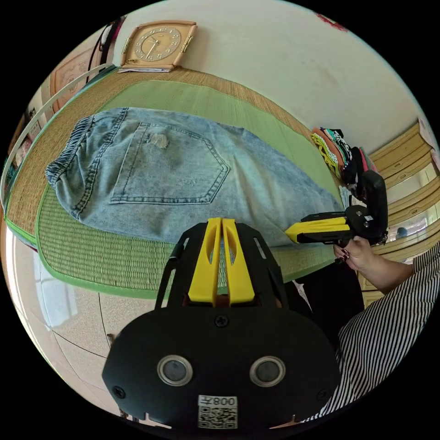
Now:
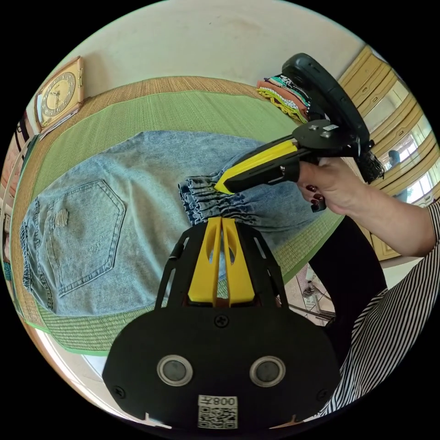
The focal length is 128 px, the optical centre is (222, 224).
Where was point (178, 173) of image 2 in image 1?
[263, 170]
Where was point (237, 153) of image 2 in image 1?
[296, 177]
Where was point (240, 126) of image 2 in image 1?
[298, 160]
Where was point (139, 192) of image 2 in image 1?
[238, 166]
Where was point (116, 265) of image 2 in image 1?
[214, 203]
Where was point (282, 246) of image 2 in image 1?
[309, 247]
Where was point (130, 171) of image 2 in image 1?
[237, 148]
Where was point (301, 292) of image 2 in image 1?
hidden
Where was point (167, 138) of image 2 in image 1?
[258, 143]
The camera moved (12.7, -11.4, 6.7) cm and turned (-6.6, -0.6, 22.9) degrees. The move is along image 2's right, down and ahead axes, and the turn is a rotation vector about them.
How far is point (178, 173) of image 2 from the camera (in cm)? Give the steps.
In image 1: (263, 170)
Lens distortion: too large to triangulate
Estimated depth ≈ 23.2 cm
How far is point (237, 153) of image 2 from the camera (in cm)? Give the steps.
In image 1: (296, 177)
Lens distortion: too large to triangulate
Estimated depth ≈ 27.9 cm
